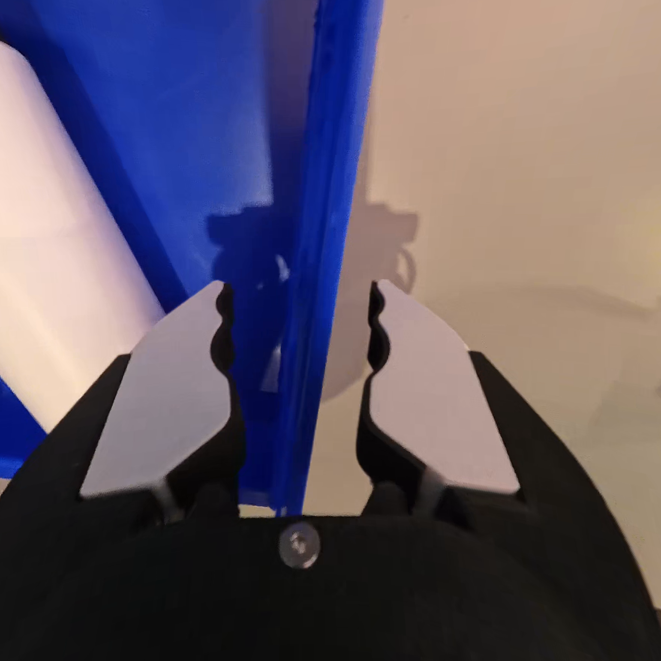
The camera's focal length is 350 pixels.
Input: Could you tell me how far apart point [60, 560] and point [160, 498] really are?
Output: 1.5 cm.
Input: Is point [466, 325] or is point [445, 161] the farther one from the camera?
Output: Point [466, 325].
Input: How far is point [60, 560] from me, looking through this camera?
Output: 5.2 cm.
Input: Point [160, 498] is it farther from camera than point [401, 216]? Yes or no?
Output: No.
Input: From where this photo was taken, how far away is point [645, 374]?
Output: 27.1 cm.
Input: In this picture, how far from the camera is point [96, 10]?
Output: 13.1 cm.
